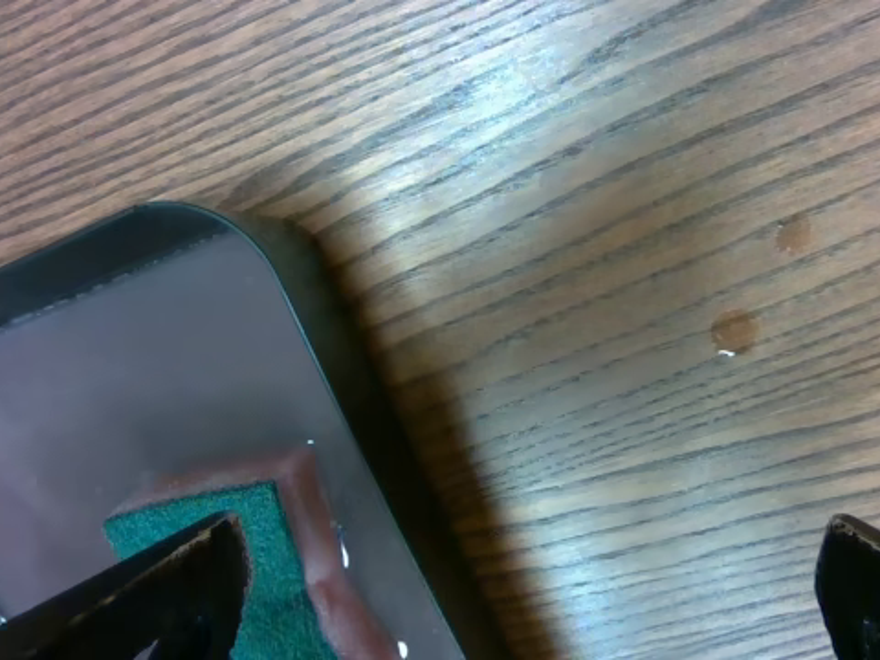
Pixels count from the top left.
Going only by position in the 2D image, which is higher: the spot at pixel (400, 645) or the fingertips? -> The fingertips
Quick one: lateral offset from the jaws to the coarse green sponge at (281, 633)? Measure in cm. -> Left by 7.3 cm
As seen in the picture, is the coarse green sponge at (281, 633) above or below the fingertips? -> Below
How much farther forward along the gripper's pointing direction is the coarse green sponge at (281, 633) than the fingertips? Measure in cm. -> 4.8 cm
